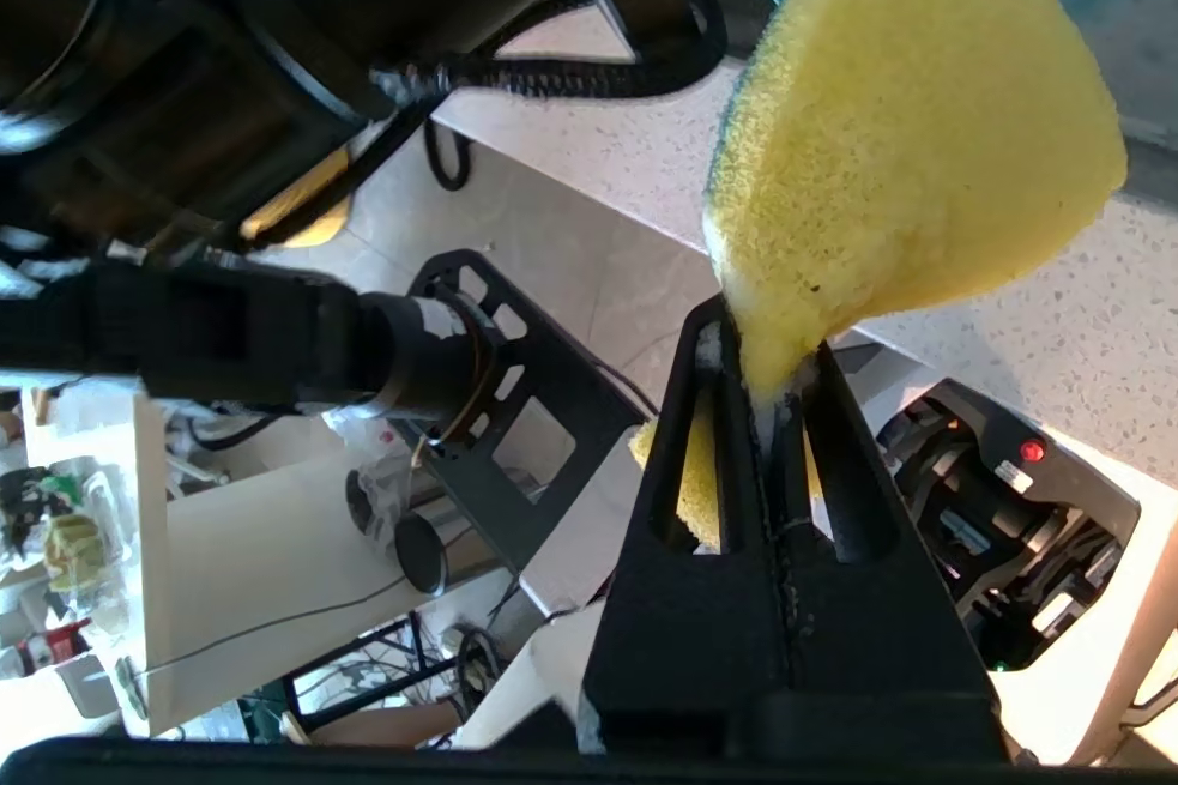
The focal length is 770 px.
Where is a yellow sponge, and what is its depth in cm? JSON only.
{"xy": [901, 163], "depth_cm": 9.8}
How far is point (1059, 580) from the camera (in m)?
1.039
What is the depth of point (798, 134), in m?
0.098
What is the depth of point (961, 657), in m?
0.069
